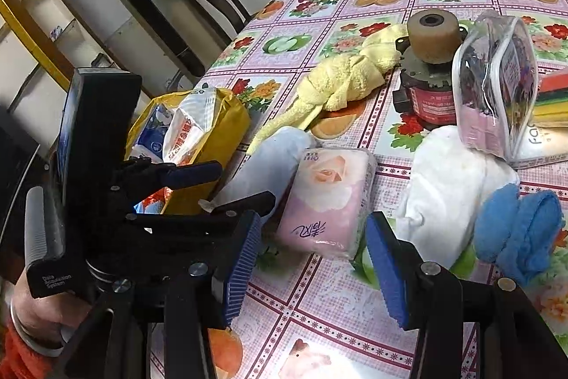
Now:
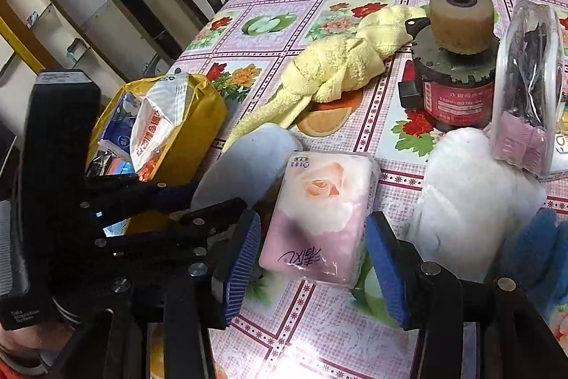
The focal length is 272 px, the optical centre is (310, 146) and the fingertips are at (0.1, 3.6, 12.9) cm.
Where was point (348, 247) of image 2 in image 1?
[348, 221]
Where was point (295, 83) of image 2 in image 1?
[309, 95]
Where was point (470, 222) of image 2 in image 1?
[449, 201]
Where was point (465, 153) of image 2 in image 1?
[445, 145]
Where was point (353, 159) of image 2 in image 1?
[353, 153]
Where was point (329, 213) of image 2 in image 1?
[333, 195]
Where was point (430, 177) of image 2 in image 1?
[416, 166]
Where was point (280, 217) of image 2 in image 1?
[293, 198]
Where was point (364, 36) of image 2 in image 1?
[366, 54]
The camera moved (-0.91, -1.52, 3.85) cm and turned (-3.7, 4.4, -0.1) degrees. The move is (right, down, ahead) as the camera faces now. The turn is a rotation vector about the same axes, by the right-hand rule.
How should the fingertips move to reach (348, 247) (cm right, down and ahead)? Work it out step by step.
In image 1: (348, 221)
Lens distortion: small
With the camera's turn undone = (348, 221) rotated by (3.7, -4.4, 0.1) degrees = (326, 202)
Parallax in y = 202 - 247 = -45 px
Pixels from centre = 202 - 146 = 56 px
Depth = (focal length · move down - pixels from centre · move ahead) / parallax = (272 · (-1.52) - 56 · 3.85) / (-45) = (-413.44 - 215.6) / (-45) = -629.04 / (-45) = 14.0 cm
Right of the camera ≈ 2.1 cm
Down from the camera ≈ 5.5 cm
Offset = (right, down, depth) - fingertips = (2.1, 5.5, 14.0) - (0.1, 3.6, 12.9) = (2.0, 1.9, 1.1) cm
Would closing now pinch that exact spot? no
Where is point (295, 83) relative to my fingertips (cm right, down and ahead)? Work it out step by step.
In image 1: (309, 95)
Lens distortion: small
With the camera's turn undone = (309, 95) rotated by (3.7, -4.4, 0.1) degrees = (288, 76)
Parallax in x = 288 - 295 = -7 px, too small to triangulate
Estimated depth ≈ 20.8 cm
Right of the camera = (x - centre x) · depth / focal length = (295 - 310) · 20.8 / 272 = -1.1 cm
Down from the camera = (y - centre y) · depth / focal length = (83 - 146) · 20.8 / 272 = -4.8 cm
Offset = (right, down, depth) - fingertips = (-1.1, -4.8, 20.8) - (0.1, 3.6, 12.9) = (-1.2, -8.4, 7.9) cm
Would closing now pinch that exact spot? no
